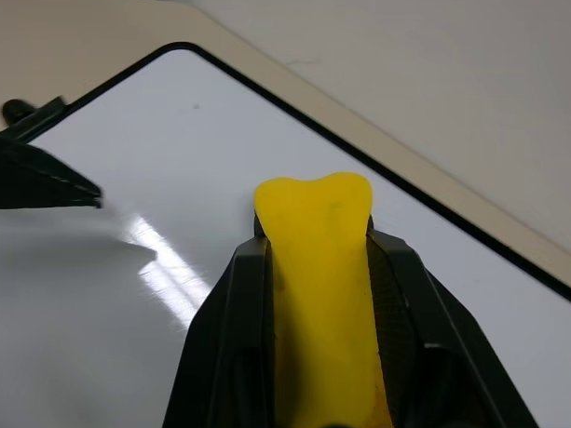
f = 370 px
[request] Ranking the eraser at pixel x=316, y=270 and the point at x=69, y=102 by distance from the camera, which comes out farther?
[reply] point at x=69, y=102
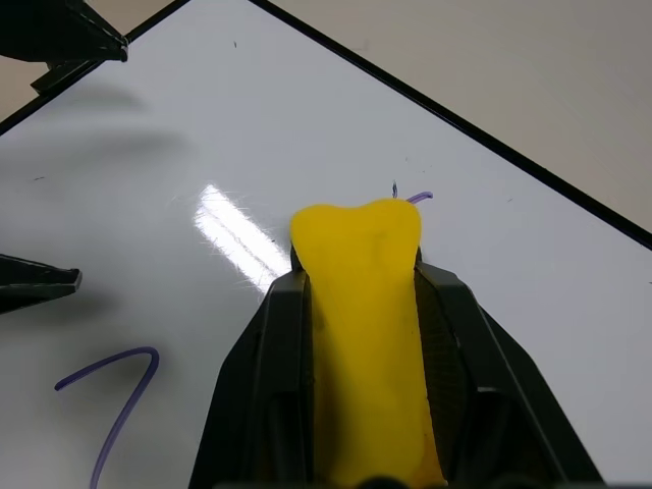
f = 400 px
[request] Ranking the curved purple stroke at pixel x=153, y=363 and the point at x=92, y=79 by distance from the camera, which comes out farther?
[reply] point at x=92, y=79
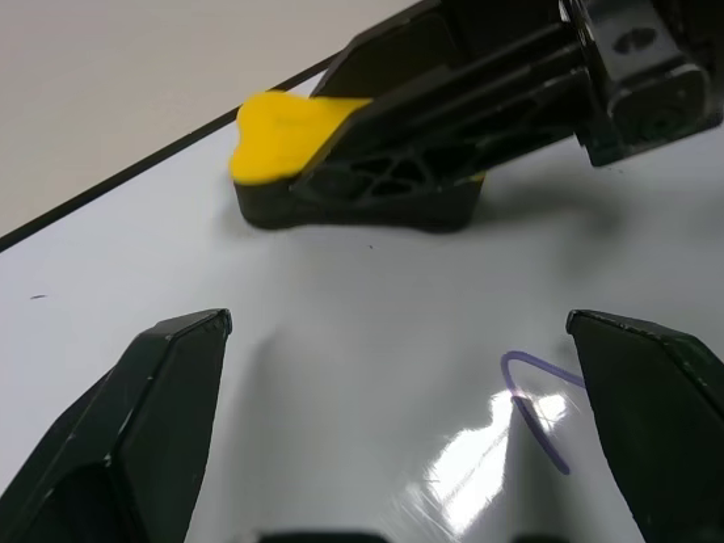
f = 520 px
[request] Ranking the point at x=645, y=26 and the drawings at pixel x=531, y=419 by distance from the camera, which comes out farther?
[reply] drawings at pixel x=531, y=419
